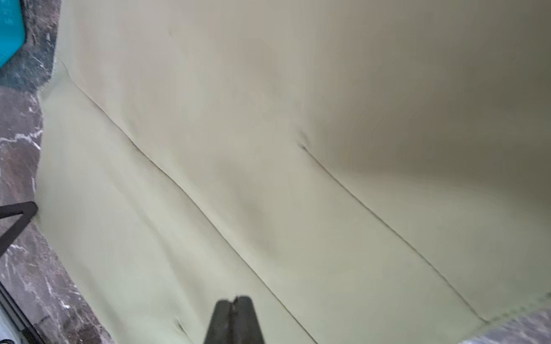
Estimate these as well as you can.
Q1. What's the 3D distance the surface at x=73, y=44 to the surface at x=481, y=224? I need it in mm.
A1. 342 millimeters

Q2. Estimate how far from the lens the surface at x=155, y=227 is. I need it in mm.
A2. 232 millimeters

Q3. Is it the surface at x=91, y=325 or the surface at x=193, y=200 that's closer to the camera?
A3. The surface at x=193, y=200

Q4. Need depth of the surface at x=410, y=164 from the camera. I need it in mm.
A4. 138 millimeters

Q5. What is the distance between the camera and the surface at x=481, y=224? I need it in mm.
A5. 130 millimeters

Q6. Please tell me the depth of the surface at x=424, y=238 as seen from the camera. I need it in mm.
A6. 141 millimeters

